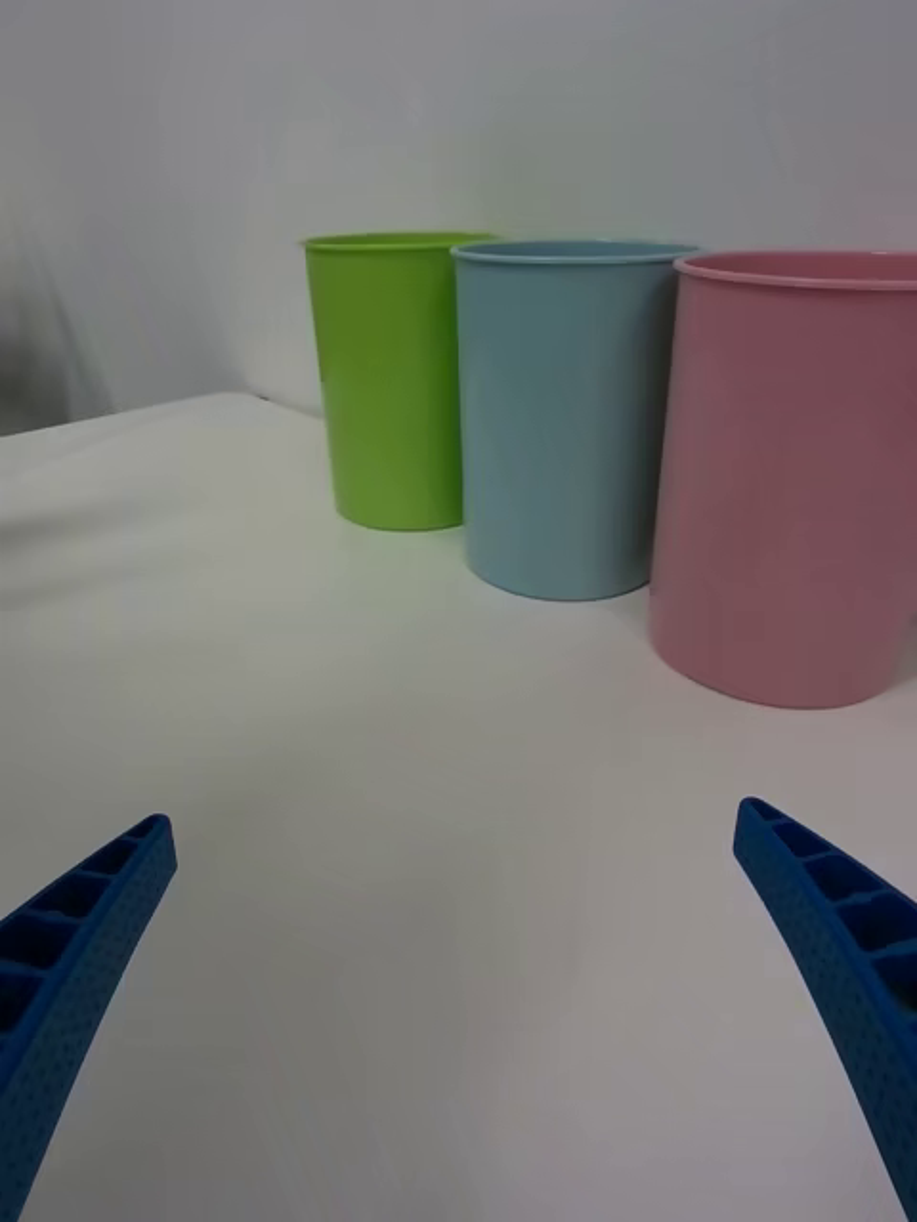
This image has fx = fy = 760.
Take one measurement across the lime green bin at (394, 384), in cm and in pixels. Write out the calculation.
Physical span ≈ 26.6 cm
Edge pixels: (398, 233), (398, 531)
Span in the image = 531 − 233 = 298 px
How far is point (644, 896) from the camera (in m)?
0.311
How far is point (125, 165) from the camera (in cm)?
108.2
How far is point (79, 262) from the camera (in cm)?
134.5
